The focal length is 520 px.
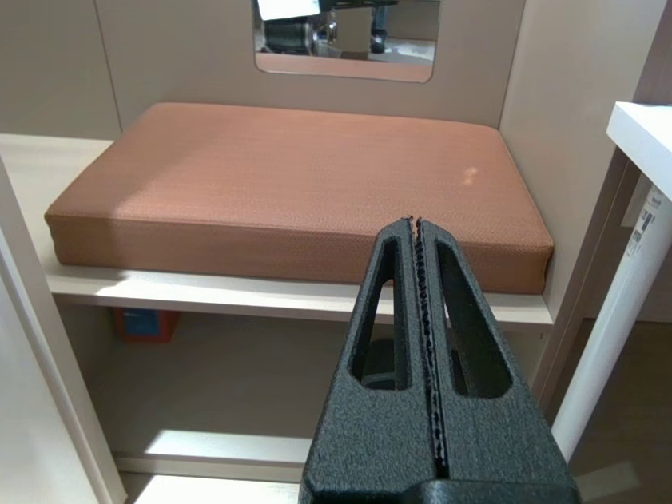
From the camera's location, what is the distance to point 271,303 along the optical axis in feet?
2.225

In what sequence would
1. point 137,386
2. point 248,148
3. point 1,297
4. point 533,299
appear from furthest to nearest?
point 137,386 > point 248,148 > point 533,299 > point 1,297

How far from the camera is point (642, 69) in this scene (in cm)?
48.6

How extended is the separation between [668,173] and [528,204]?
332 mm

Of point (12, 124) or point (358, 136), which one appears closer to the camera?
point (358, 136)

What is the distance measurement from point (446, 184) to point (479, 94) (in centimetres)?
31.9

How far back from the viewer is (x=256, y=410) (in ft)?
3.094

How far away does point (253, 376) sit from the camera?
100.6 centimetres

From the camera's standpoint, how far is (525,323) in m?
0.669

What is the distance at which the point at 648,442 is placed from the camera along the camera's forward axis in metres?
1.013

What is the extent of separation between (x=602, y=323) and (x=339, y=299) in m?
0.326

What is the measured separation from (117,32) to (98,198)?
1.450 feet

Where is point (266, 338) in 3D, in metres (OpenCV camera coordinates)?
(-0.144, 0.183, 1.088)

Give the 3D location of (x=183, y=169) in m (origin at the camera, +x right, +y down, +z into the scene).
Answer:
(-0.227, -0.122, 0.786)

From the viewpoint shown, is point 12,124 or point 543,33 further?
point 12,124

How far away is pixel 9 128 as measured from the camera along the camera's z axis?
1.109 meters

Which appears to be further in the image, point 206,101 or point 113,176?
point 206,101

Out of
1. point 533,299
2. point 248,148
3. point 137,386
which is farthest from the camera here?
point 137,386

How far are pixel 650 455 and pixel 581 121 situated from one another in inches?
30.04

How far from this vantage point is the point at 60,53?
1015mm

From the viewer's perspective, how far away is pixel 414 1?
92.1cm

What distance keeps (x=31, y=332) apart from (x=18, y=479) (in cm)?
30.6

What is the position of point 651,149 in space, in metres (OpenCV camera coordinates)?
(0.278, -0.090, 0.437)
